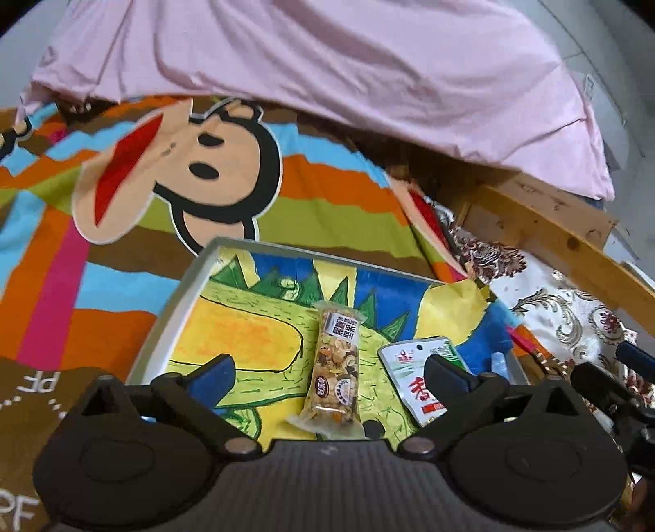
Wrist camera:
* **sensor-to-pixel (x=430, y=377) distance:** 12.5 centimetres.
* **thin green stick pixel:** Thin green stick not found.
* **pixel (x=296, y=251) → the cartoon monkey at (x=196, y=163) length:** 20.5 centimetres.
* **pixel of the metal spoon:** Not visible.
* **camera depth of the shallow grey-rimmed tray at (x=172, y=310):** 24.3 centimetres.
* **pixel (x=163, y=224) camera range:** 32.4 centimetres.
